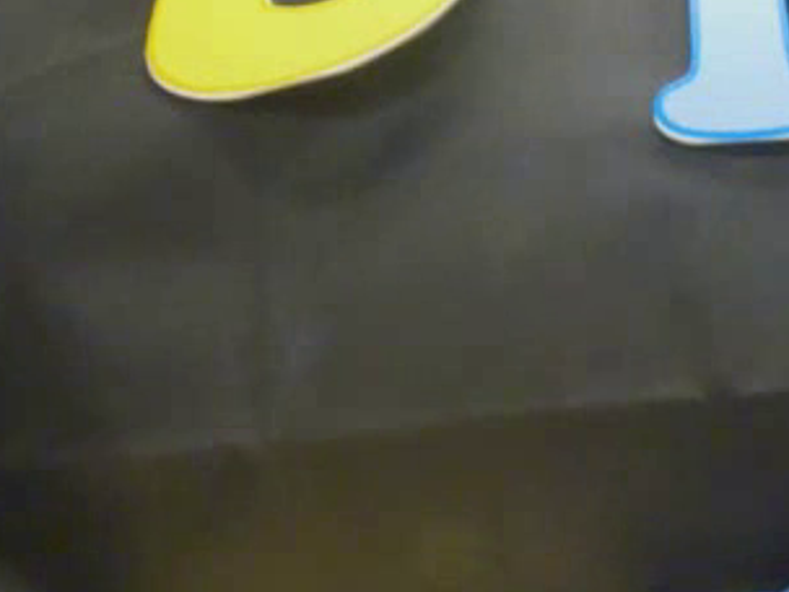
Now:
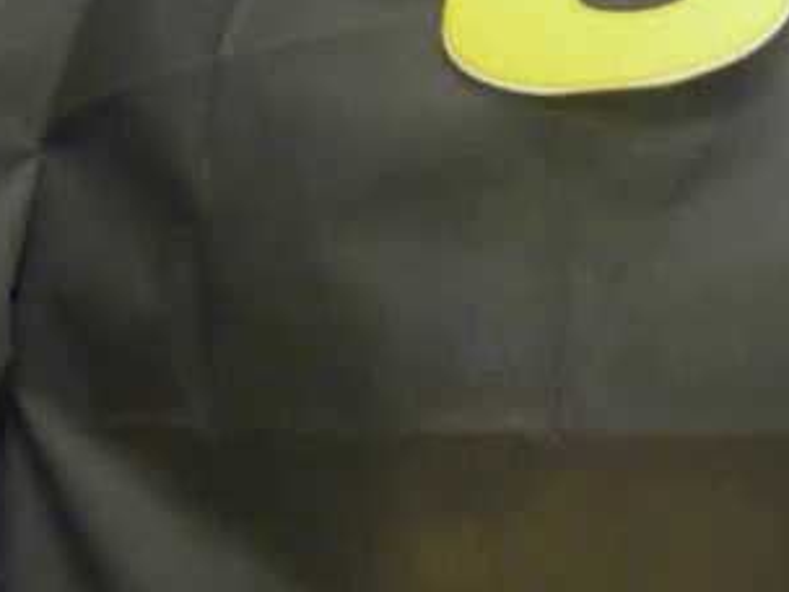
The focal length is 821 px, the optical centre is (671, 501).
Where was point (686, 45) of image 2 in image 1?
[367, 27]
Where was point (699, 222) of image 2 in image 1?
[386, 206]
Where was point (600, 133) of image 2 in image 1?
[295, 130]
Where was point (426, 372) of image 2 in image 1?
[148, 394]
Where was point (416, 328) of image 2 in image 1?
[134, 350]
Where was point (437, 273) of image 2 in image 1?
[148, 293]
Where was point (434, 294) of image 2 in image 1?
[147, 314]
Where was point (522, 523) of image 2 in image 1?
[257, 537]
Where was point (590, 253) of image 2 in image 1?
[284, 253]
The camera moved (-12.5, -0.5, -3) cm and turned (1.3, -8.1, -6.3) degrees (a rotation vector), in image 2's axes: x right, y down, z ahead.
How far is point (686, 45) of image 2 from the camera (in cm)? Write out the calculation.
In image 1: (367, 27)
Lens distortion: too large to triangulate
Estimated depth ≈ 57.7 cm
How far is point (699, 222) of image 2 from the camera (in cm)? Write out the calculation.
In image 1: (386, 206)
Lens distortion: too large to triangulate
Estimated depth ≈ 60.5 cm
